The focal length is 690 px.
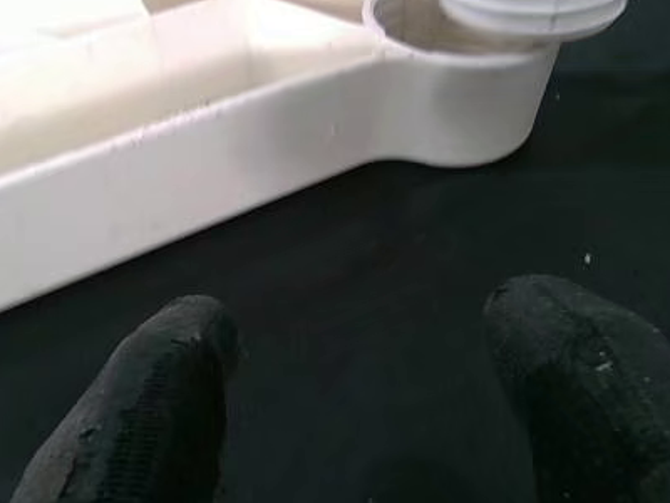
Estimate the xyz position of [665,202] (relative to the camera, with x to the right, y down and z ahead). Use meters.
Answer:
(0.106, -0.016, 0.218)

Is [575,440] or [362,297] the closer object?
[575,440]

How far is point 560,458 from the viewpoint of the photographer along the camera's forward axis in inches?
2.94

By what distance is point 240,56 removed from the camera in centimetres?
21.8

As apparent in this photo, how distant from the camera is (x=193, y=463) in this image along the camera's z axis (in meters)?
0.07

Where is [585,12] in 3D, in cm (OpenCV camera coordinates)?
(6.3, -6.0, 17.2)

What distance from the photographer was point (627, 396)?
6.8 centimetres

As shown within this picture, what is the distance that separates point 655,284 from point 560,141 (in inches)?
2.70

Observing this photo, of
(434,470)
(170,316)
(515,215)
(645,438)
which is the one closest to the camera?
(645,438)

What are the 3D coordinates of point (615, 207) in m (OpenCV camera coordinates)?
(0.089, -0.014, 0.217)

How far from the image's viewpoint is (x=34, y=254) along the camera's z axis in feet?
0.56

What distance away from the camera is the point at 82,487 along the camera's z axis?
0.200 ft

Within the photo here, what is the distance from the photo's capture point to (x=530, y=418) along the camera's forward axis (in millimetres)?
83

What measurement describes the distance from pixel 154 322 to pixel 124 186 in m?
0.09

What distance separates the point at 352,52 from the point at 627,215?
0.327ft

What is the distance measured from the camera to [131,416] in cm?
6.8

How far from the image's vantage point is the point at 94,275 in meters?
0.20

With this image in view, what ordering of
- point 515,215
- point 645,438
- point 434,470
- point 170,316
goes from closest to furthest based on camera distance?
point 645,438
point 170,316
point 434,470
point 515,215

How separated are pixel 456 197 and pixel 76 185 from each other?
0.12 metres

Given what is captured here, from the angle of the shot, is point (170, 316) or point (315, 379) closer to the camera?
point (170, 316)

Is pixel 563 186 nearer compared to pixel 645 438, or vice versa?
pixel 645 438

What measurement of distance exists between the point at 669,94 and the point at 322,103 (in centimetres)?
15.6

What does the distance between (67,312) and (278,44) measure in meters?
0.10
